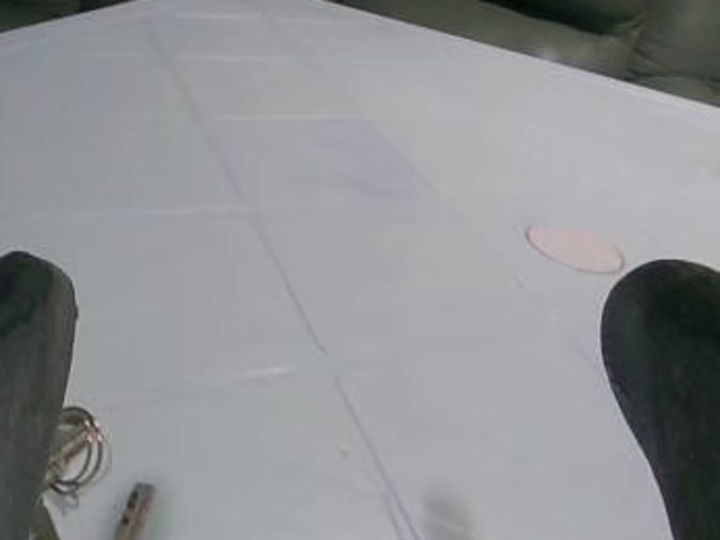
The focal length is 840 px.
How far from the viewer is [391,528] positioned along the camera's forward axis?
235mm

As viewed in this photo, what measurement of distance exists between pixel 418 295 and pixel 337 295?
1.41 inches

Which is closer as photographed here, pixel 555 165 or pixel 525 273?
pixel 525 273

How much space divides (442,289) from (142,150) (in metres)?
0.168

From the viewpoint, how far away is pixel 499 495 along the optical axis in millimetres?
257

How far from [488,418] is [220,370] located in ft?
0.299

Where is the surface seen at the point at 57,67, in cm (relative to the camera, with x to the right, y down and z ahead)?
(-18.3, -12.3, 49.1)

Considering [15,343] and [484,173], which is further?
[484,173]

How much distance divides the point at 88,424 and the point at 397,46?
552mm

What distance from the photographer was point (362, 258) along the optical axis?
1.203ft

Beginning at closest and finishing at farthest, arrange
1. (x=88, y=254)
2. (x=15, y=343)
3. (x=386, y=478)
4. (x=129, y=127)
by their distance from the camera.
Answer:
(x=15, y=343)
(x=386, y=478)
(x=88, y=254)
(x=129, y=127)

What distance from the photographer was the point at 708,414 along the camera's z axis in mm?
85

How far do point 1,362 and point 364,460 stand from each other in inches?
7.50

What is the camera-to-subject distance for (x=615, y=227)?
45.8 cm

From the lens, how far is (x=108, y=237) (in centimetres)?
33.4

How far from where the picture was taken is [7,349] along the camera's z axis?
0.251ft

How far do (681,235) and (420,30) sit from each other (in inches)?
15.54

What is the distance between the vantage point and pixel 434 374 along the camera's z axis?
30.3 cm

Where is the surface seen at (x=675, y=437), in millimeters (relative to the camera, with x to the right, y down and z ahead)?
(33, 17, 92)

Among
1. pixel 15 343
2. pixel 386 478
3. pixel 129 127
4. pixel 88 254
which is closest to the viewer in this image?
pixel 15 343

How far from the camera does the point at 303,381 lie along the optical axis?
28.2 centimetres

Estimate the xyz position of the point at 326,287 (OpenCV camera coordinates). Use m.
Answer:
(-0.014, 0.007, 0.339)

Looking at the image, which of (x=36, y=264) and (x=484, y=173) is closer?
(x=36, y=264)
